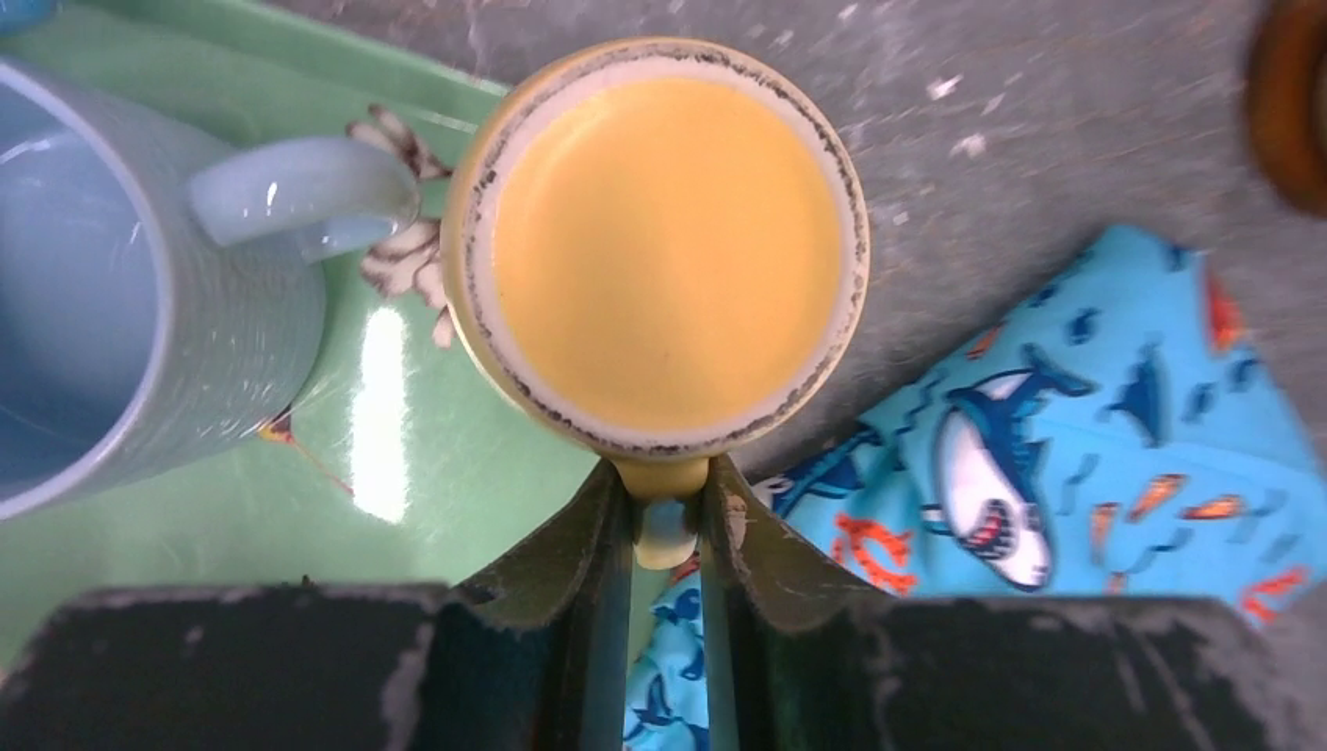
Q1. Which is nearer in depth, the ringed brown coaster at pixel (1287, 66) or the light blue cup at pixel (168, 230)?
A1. Pretty sure it's the light blue cup.

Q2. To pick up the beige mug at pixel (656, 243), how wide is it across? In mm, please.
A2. I'd estimate 57mm.

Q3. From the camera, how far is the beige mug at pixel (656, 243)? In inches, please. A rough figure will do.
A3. Somewhere near 4in.

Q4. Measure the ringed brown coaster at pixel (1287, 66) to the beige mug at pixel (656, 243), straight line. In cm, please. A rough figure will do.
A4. They're about 33cm apart.

